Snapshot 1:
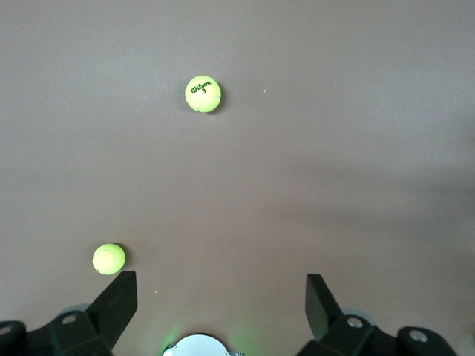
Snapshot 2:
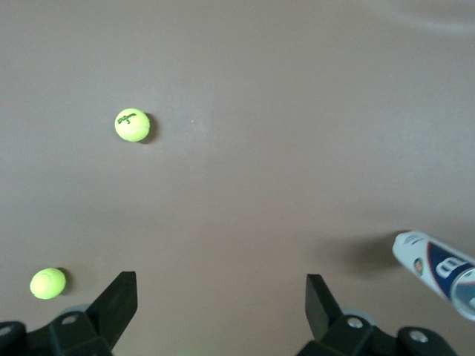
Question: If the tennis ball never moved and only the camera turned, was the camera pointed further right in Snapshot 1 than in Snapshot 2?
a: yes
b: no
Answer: b: no

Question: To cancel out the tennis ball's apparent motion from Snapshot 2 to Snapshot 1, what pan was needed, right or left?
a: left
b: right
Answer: b: right

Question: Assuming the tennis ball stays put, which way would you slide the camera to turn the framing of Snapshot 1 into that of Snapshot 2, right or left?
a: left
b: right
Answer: b: right

